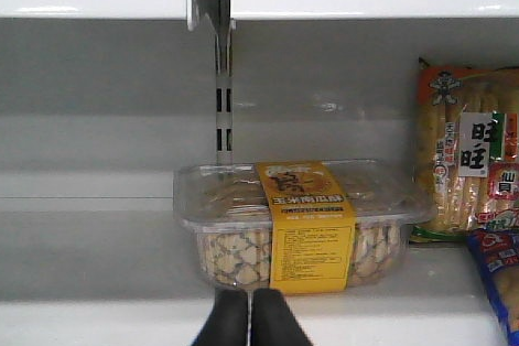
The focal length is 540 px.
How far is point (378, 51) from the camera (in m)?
0.630
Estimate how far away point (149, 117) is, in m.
0.659
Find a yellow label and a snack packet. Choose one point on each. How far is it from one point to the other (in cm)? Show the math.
Yellow label: at (313, 215), depth ≈ 47.2 cm
Snack packet: at (467, 160), depth ≈ 59.9 cm
Difference in the image plane ≈ 19.1 cm
Depth difference = 59.9 − 47.2 = 12.7 cm
Distance = √(difference in the image plane² + depth difference²) = √(19.1² + 12.7²) = 22.9 cm
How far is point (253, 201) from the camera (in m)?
0.505
